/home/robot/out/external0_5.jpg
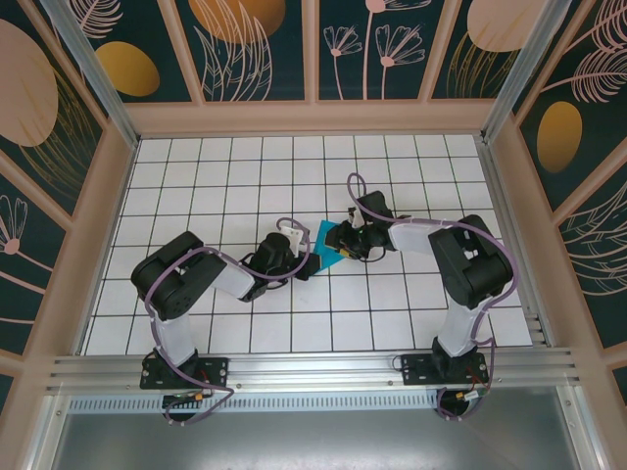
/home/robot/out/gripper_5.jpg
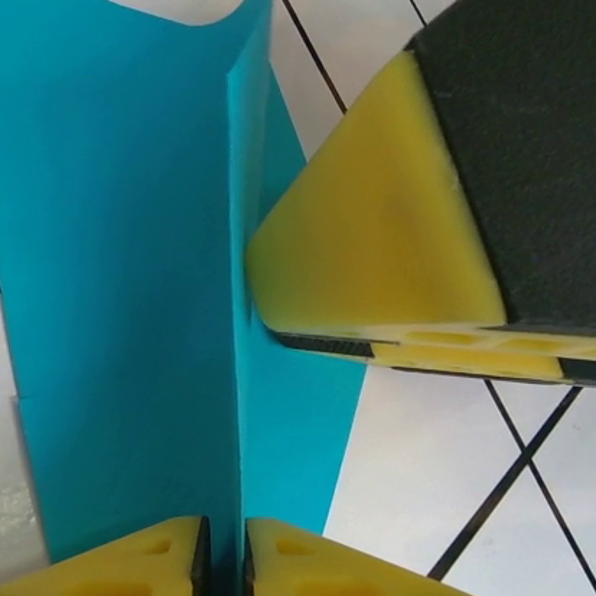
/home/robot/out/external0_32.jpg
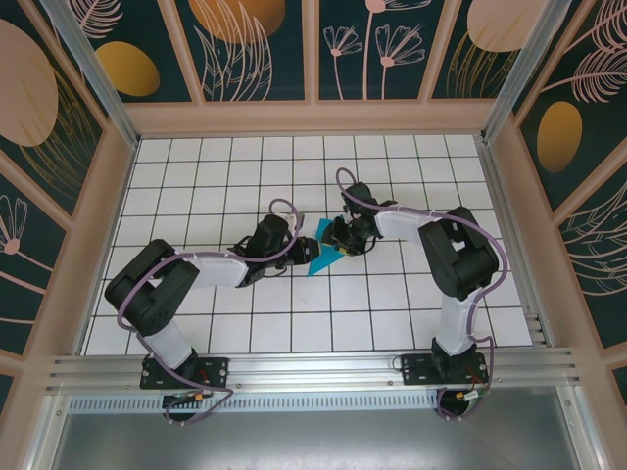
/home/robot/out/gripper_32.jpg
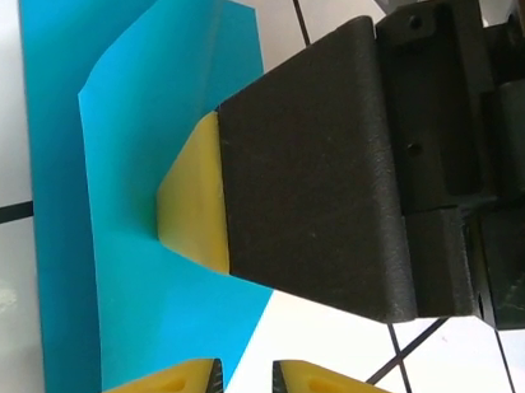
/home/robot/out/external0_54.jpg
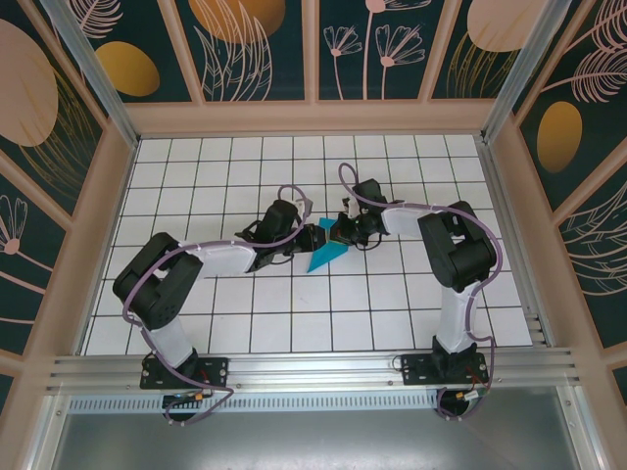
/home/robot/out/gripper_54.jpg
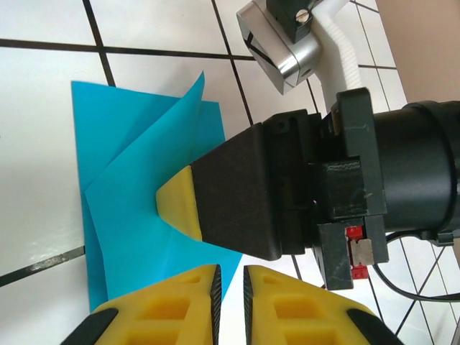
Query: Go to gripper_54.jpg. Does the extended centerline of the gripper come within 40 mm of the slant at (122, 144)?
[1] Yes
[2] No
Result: [2] No
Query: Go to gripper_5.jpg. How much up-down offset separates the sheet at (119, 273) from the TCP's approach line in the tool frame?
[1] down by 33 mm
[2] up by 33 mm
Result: [2] up by 33 mm
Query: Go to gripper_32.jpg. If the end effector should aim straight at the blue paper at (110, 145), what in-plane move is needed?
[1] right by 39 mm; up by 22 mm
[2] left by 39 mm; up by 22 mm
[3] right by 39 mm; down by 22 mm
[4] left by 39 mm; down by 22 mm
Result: [2] left by 39 mm; up by 22 mm
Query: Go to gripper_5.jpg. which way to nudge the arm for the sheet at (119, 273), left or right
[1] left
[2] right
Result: [1] left
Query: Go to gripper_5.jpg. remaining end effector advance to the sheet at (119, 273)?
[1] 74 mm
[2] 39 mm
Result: [2] 39 mm
